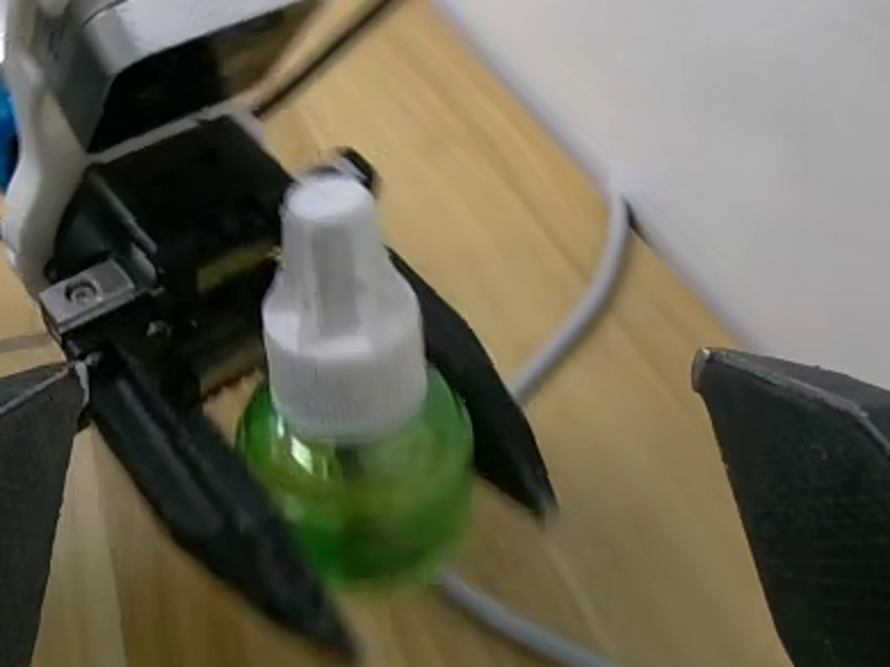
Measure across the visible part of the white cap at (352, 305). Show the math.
Real span ~ 2.7 cm
Edges: (262, 315), (416, 299)
Span in pixels = sqrt((416 - 262)**2 + (315 - 299)**2) = 155 px
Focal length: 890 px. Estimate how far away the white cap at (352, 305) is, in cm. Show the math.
Depth = focal length * real span / span in pixels = 890 * 2.7 / 155 = 15.5 cm
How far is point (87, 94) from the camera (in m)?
0.146
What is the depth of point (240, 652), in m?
0.281
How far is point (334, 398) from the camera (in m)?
0.149
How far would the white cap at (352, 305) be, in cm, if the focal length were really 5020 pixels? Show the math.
Depth = focal length * real span / span in pixels = 5020 * 2.7 / 155 = 87.4 cm
